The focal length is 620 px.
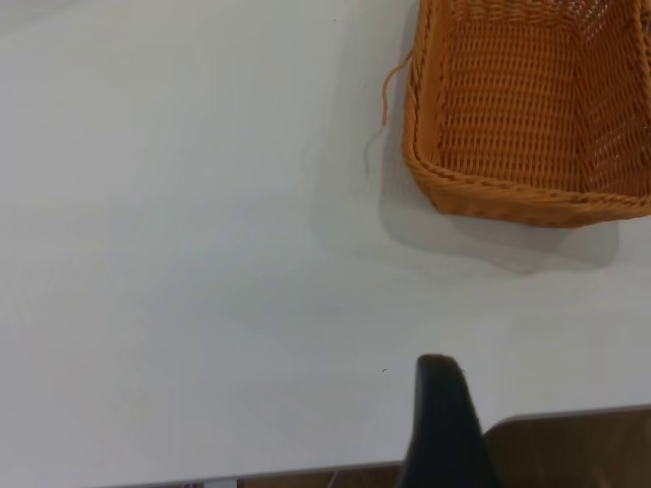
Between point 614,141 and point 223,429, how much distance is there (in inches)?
15.38

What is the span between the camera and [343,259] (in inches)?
20.72

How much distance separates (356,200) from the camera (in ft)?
1.819

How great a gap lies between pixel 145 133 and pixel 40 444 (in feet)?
0.936

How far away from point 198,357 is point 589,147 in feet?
1.249

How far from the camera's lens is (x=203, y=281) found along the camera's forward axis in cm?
51.6

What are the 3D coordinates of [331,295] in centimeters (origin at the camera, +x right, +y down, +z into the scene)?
(-0.1, 3.6, 51.1)

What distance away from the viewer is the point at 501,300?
0.511 meters

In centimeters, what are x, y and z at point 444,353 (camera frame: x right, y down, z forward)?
(8.7, 8.0, 48.8)

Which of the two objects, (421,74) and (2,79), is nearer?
(421,74)

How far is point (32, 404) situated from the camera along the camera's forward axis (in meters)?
0.470

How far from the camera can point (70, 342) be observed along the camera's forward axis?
1.614ft

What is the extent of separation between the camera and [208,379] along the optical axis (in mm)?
478

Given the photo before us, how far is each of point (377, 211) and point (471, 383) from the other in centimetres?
16.8

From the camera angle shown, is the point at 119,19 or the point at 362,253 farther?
the point at 119,19

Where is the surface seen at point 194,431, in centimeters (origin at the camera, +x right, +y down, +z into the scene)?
(-10.1, 13.2, 46.0)

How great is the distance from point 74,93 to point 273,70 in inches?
7.58

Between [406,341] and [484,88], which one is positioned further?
[484,88]

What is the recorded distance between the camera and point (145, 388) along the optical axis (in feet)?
1.557

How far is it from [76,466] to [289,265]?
21.6 cm

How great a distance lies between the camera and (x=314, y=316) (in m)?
0.502

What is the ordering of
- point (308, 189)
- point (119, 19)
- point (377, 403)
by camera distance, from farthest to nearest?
point (119, 19) > point (308, 189) > point (377, 403)

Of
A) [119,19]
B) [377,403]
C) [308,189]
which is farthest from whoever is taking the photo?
[119,19]
